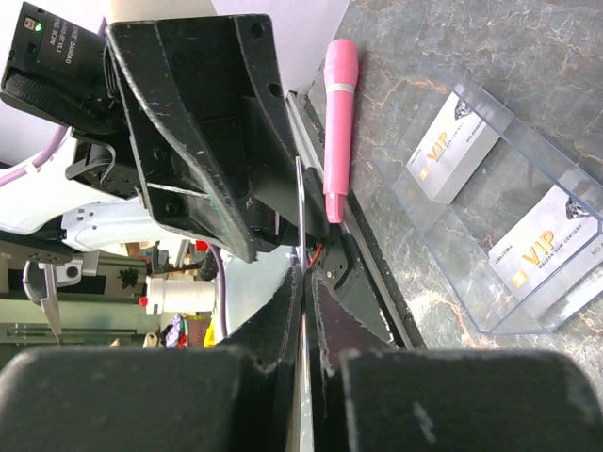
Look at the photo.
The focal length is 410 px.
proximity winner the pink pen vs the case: case
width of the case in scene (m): 0.134
